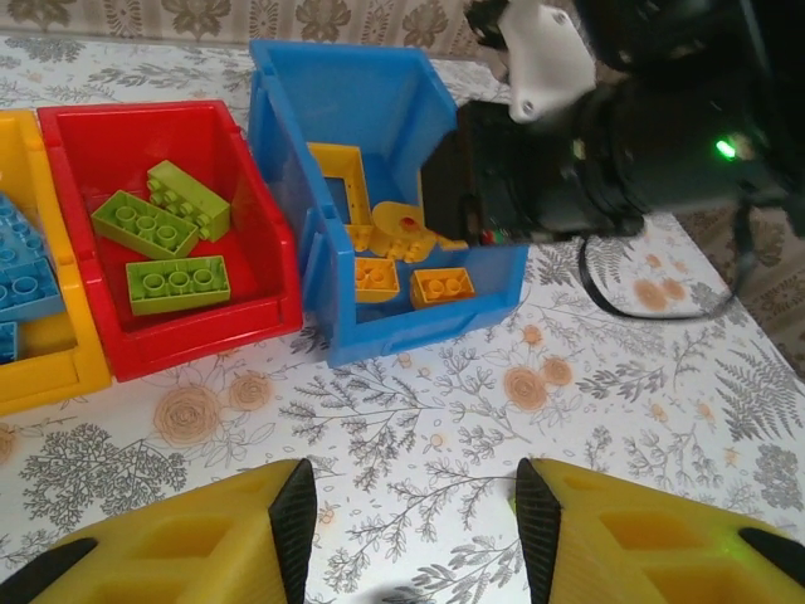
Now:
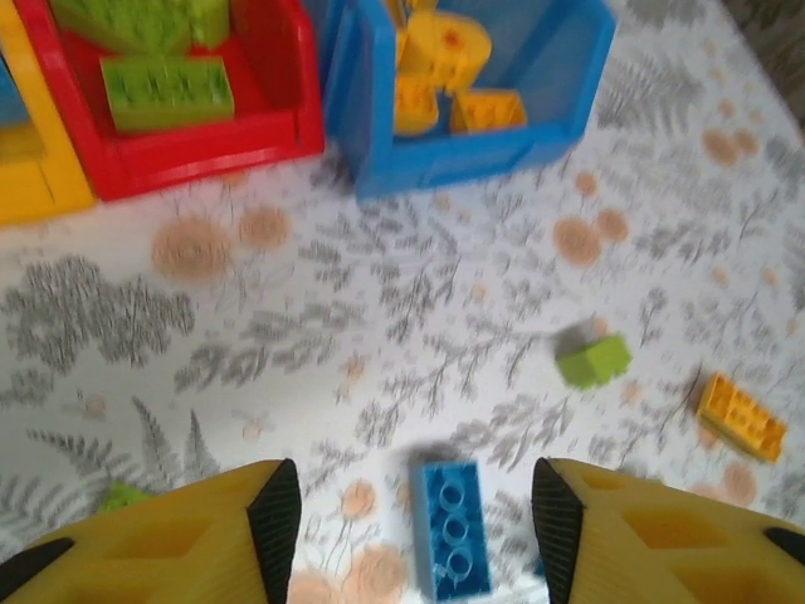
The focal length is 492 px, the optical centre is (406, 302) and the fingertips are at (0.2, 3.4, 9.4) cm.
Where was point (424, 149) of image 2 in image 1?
[384, 323]
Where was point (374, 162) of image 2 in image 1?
[341, 337]
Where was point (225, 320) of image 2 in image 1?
[213, 476]
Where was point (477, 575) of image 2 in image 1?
out of view
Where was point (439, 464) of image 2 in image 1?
out of view
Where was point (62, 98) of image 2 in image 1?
[96, 306]
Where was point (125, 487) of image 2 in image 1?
out of view
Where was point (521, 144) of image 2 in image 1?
[467, 312]
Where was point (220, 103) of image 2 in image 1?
[219, 290]
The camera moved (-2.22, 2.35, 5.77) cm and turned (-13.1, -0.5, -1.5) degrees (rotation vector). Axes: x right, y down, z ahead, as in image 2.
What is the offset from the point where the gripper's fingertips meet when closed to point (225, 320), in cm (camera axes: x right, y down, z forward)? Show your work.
In image 1: (213, 476)
Lens distortion: small
Without the rotation = (213, 476) rotated by (13.1, 0.5, 1.5) degrees = (225, 352)
Parallax in y = 352 - 320 = 32 px
Pixels from centre = 352 - 302 = 50 px
Depth = (focal length * move down - pixels from centre * move ahead) / parallax = (492 * 2.35 - 50 * 5.77) / 32 = (1156.2 - 288.5) / 32 = 867.7 / 32 = 27.1 cm
Right of the camera = (x - centre x) * depth / focal length = (225 - 406) * 27.1 / 492 = -10.0 cm
Down from the camera = (y - centre y) * depth / focal length = (320 - 302) * 27.1 / 492 = 1.0 cm
Offset = (right, down, depth) - fingertips = (-10.0, 1.0, 27.1) - (0.2, 3.4, 9.4) = (-10.2, -2.4, 17.7) cm
Between the fingers? no
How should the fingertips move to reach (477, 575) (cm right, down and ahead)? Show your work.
In image 1: out of view, so can't triangulate
Depth: about 24.3 cm
Right of the camera = (x - centre x) * depth / focal length = (477 - 406) * 24.3 / 492 = 3.5 cm
Down from the camera = (y - centre y) * depth / focal length = (575 - 302) * 24.3 / 492 = 13.5 cm
Offset = (right, down, depth) - fingertips = (3.5, 13.5, 24.3) - (0.2, 3.4, 9.4) = (3.3, 10.1, 14.9) cm
Between the fingers? no
